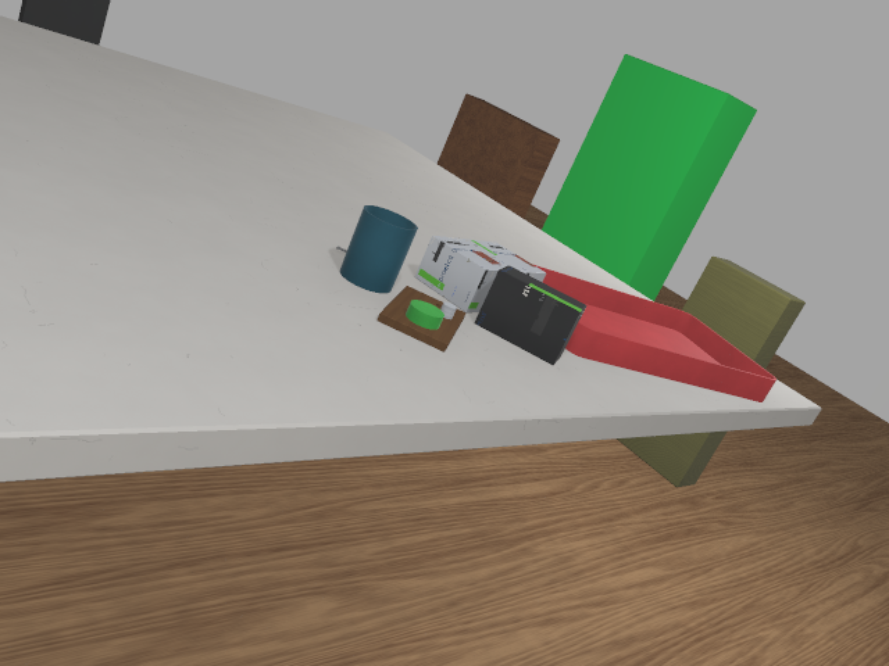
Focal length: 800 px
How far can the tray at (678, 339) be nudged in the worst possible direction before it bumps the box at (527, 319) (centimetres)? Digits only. 3
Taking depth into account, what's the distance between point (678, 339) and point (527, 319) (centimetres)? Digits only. 40
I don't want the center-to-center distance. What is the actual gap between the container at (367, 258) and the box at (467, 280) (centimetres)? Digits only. 6
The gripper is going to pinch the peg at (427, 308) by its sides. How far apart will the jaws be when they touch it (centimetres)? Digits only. 3
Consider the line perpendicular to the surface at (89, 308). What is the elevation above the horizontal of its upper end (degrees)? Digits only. 90
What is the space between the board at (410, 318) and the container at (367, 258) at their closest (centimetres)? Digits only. 1
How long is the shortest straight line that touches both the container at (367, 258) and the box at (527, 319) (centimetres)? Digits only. 9
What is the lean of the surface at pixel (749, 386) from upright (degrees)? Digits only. 0
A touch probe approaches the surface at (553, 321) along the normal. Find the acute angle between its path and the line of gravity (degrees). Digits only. 90
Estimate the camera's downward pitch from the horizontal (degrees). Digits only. 19
